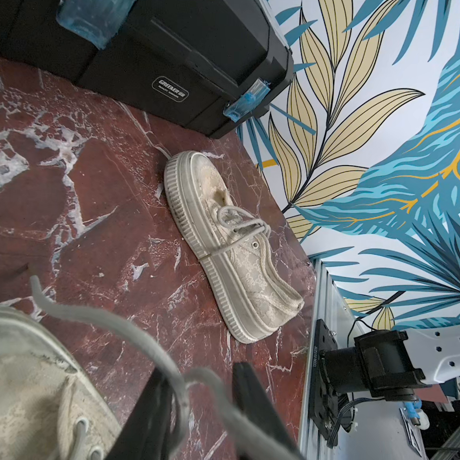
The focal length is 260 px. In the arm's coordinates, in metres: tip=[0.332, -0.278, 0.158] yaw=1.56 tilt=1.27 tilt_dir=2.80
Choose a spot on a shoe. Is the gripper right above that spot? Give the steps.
Shoe: pixel (224, 234)
Going straight down, the gripper lands at: (78, 397)
Offset right in the picture ≈ 0.134 m
Offset up in the picture ≈ 0.169 m
Picture right, in the arm's axes = (cos(yaw), sin(yaw)) = (cos(1.56), sin(1.56)) = (0.011, 1.000)
Picture up, in the arm's axes = (-sin(yaw), cos(yaw)) = (-1.000, 0.011)
Move = offset right · picture right + offset up · picture up = 0.134 · (0.011, 1.000) + 0.169 · (-1.000, 0.011) = (-0.168, 0.136) m
Target = tip + move = (0.332, -0.278) + (-0.168, 0.136) = (0.164, -0.142) m
Distance to move = √((-0.168)² + 0.136²) = 0.216 m
Lined up (within 0.02 m)? 0.216 ≥ 0.02, so no
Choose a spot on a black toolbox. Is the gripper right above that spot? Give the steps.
Black toolbox: pixel (198, 41)
Going straight down, the gripper lands at: (78, 397)
Offset right in the picture ≈ 0.006 m
Offset up in the picture ≈ 0.314 m
Picture right, in the arm's axes = (cos(yaw), sin(yaw)) = (cos(1.56), sin(1.56)) = (0.011, 1.000)
Picture up, in the arm's axes = (-sin(yaw), cos(yaw)) = (-1.000, 0.011)
Move = offset right · picture right + offset up · picture up = 0.006 · (0.011, 1.000) + 0.314 · (-1.000, 0.011) = (-0.314, 0.009) m
Target = tip + move = (0.332, -0.278) + (-0.314, 0.009) = (0.018, -0.269) m
Distance to move = √((-0.314)² + 0.009²) = 0.314 m
Lined up (within 0.02 m)? 0.314 ≥ 0.02, so no
